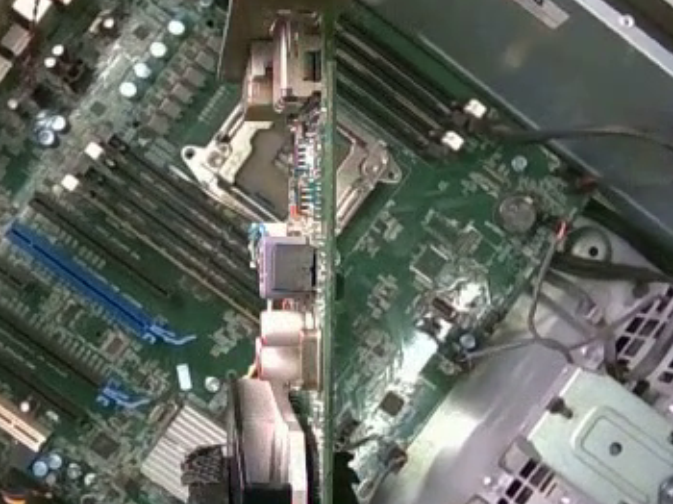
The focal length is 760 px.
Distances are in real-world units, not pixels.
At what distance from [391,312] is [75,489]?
196 millimetres

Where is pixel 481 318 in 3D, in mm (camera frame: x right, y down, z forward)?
(77, 36, 428)

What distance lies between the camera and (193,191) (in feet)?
1.30

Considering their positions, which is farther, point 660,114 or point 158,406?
point 158,406

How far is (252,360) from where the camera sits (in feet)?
1.33

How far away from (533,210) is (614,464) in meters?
0.14

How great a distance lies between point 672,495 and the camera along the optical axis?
0.36 meters

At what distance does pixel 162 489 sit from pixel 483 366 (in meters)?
0.19

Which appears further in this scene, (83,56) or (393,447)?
(393,447)

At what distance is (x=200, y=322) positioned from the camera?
401 millimetres

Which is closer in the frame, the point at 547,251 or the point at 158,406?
the point at 158,406

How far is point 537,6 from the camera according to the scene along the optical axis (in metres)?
0.32

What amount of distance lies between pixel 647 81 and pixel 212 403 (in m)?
0.25

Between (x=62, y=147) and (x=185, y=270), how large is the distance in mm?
93

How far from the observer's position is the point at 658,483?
36.2 centimetres

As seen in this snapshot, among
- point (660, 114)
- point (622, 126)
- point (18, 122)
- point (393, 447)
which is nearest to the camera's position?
point (660, 114)

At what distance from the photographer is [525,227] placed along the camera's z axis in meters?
0.43

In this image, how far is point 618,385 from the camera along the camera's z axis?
0.36 metres

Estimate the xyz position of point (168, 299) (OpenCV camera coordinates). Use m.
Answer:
(-0.088, 0.025, 0.390)

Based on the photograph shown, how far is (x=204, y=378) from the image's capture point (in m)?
0.40

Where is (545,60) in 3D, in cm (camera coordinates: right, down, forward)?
(9.2, -8.5, 35.5)

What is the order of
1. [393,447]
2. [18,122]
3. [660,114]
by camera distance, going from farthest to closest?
[393,447] > [18,122] > [660,114]

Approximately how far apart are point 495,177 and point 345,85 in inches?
3.79
